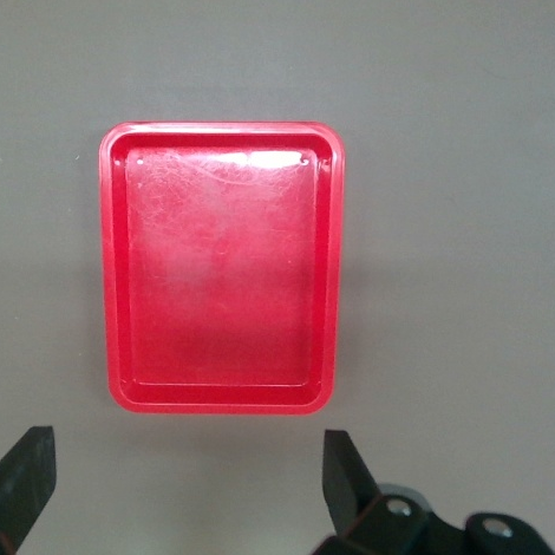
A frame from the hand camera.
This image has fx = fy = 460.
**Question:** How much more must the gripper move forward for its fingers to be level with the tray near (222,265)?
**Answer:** It's 37.7 cm.

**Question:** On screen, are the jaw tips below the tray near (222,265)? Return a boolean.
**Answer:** True.

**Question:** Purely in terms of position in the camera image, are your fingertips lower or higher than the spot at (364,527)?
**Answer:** In the camera image, the fingertips appear higher than the spot at (364,527).

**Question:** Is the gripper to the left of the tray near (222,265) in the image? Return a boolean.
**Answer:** True

